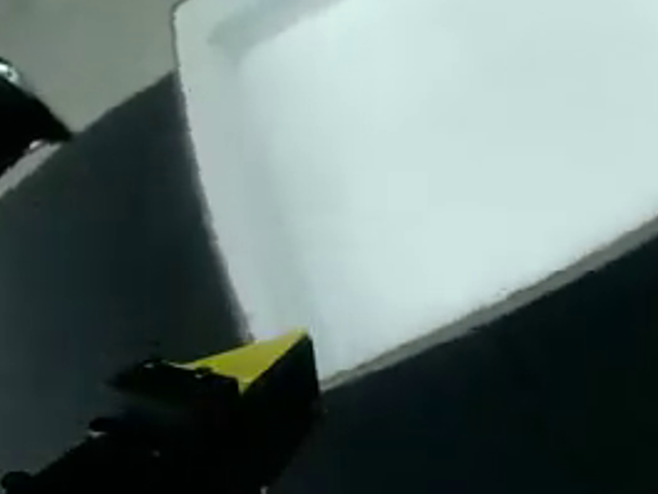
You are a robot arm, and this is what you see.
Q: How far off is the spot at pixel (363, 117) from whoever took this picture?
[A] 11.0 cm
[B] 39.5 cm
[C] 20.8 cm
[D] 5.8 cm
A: B
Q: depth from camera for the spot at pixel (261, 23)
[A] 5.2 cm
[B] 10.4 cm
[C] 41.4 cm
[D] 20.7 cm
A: C
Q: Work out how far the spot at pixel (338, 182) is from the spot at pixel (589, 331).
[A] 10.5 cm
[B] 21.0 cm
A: B
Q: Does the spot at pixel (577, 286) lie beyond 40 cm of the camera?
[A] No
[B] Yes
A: A
